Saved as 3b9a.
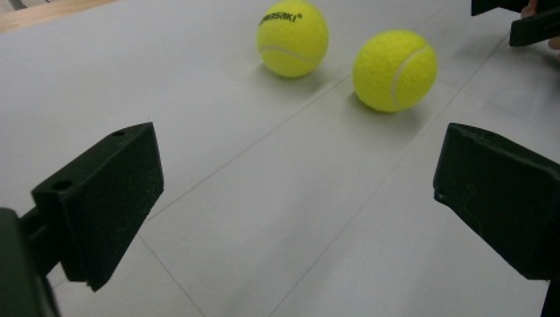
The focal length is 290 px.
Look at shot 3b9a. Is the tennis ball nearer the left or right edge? right
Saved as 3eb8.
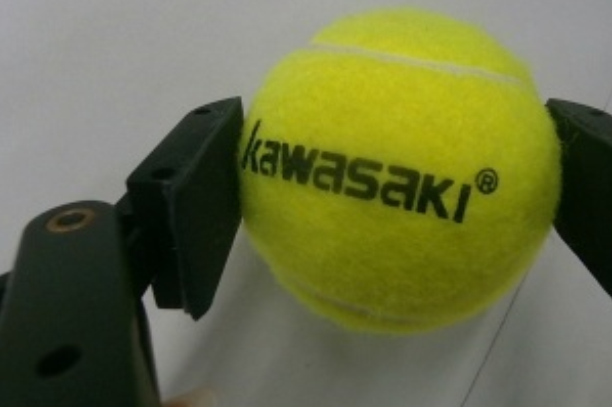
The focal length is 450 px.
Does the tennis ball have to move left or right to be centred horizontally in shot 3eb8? left
